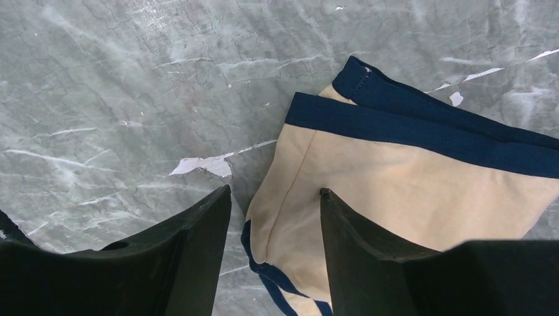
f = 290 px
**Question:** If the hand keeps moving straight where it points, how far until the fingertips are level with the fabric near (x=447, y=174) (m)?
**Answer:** The fabric near (x=447, y=174) is 0.009 m ahead.

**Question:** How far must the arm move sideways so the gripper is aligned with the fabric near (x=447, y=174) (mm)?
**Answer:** Around 93 mm to the right.

